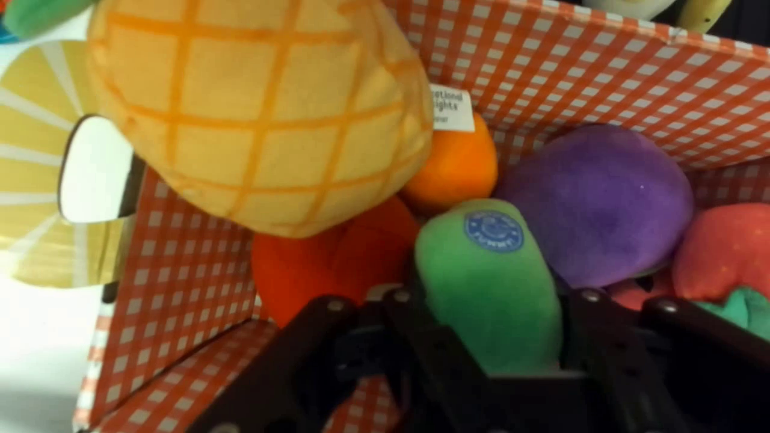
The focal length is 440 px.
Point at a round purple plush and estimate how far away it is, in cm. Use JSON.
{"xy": [600, 193], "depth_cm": 17.1}
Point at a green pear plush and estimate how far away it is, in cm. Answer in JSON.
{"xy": [488, 280], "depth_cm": 12.6}
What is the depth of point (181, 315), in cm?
18.6
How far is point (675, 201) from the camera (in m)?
0.18
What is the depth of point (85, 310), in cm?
25.3
